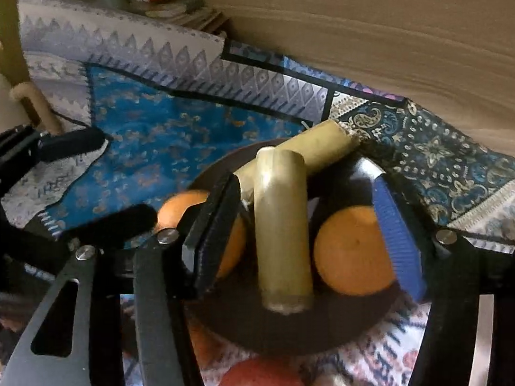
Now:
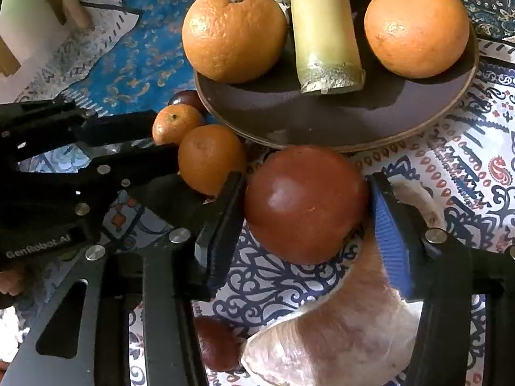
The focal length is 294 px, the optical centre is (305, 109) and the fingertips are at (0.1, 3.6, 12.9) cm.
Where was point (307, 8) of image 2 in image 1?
[269, 240]
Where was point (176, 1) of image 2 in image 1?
[144, 140]
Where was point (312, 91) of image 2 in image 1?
[274, 310]
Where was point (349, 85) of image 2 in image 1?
[303, 309]
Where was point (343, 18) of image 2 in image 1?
[300, 252]
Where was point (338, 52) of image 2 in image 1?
[295, 285]
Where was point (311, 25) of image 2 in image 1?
[272, 258]
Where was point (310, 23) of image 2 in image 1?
[272, 256]
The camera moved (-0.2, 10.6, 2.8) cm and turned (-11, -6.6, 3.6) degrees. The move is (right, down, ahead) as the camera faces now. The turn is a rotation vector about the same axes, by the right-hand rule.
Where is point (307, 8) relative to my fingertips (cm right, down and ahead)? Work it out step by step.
Match in image 1: (269, 240)
Lens distortion: too large to triangulate
Estimated depth ≈ 16.1 cm
Right of the camera ≈ 0.1 cm
Down from the camera ≈ -5.7 cm
From the fingertips = (right, down, depth) − fingertips = (0.1, -5.7, 16.1) − (0.1, 3.6, 12.9) = (0.0, -9.3, 3.2) cm
Between the fingers? no
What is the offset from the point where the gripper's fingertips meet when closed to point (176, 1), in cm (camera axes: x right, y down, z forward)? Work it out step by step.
Match in image 1: (144, 140)
Lens distortion: too large to triangulate
Estimated depth ≈ 29.0 cm
Right of the camera ≈ -14.4 cm
Down from the camera ≈ -12.1 cm
From the fingertips = (right, down, depth) − fingertips = (-14.4, -12.1, 29.0) − (0.1, 3.6, 12.9) = (-14.5, -15.7, 16.1) cm
Between the fingers? no
